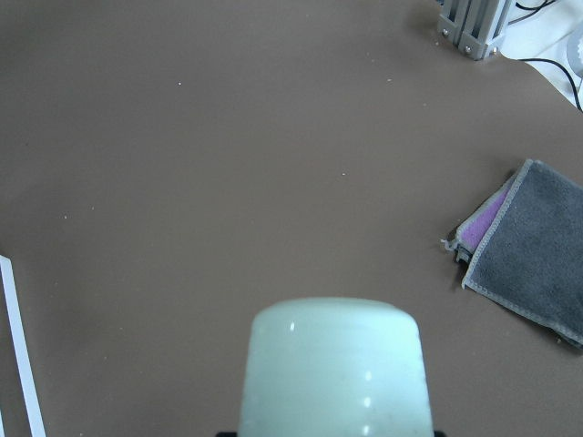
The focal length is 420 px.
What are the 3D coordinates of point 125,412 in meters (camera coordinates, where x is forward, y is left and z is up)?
(0.347, 0.138, -0.162)

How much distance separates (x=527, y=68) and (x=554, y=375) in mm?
302

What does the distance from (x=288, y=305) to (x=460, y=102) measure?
37.4 cm

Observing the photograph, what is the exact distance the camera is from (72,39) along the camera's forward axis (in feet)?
1.837

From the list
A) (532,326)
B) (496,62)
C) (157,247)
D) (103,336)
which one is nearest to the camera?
(532,326)

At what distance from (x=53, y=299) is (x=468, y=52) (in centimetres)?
48.8

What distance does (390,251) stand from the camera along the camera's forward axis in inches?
14.75

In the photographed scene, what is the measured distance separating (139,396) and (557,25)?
683 mm

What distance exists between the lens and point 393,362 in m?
0.118

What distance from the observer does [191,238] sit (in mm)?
408

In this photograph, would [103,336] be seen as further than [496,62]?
No

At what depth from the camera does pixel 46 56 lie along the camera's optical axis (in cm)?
55.2

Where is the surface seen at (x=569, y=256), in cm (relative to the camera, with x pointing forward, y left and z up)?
(34.4, -22.7, -3.2)

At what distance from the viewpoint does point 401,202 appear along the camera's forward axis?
39.3 cm

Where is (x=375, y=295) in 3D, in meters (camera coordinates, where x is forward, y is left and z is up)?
(0.360, -0.071, -0.067)

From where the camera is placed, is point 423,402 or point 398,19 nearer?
point 423,402

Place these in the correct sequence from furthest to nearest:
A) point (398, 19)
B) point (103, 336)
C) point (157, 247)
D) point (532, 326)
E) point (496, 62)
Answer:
point (398, 19)
point (496, 62)
point (157, 247)
point (103, 336)
point (532, 326)

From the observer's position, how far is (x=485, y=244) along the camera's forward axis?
35.7 centimetres

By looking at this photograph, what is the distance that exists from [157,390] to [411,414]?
293 mm

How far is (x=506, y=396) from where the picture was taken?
31.5cm

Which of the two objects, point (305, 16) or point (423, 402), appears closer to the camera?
point (423, 402)

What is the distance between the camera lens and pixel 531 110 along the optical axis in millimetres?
415

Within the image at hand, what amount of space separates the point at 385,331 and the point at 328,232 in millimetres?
271
